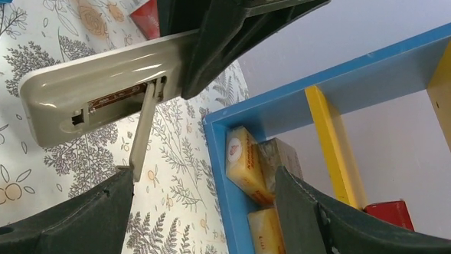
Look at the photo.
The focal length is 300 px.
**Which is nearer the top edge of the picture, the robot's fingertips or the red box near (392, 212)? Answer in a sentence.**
The robot's fingertips are nearer the top of the picture than the red box near (392, 212).

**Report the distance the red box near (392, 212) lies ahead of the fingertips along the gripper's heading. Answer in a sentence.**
Along the gripper's pointing direction, the red box near (392, 212) lies ahead of the fingertips by 67mm.

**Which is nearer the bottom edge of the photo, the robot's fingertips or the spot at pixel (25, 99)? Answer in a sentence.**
The robot's fingertips are closer to the bottom edge than the spot at pixel (25, 99).

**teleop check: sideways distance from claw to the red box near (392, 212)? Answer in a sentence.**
Taken left-right from the claw, the red box near (392, 212) is located 206mm right.

